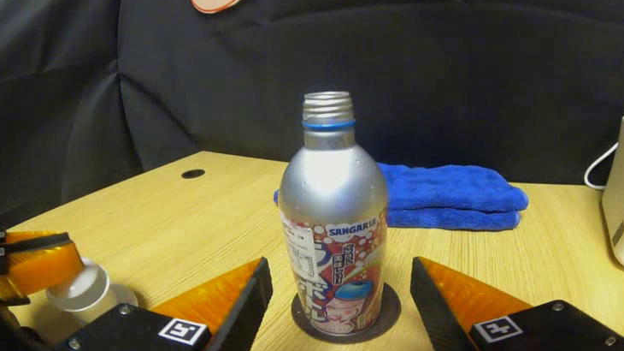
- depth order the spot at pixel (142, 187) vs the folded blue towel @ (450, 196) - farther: the spot at pixel (142, 187)
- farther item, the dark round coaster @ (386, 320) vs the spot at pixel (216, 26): the spot at pixel (216, 26)
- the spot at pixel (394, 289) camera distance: 22.0 cm
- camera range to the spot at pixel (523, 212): 27.8 cm
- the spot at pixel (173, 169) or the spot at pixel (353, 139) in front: the spot at pixel (353, 139)
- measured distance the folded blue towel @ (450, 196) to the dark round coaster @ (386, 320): 18.4 cm
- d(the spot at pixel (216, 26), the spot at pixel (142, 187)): 40.4 cm
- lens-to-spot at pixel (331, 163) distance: 12.1 cm
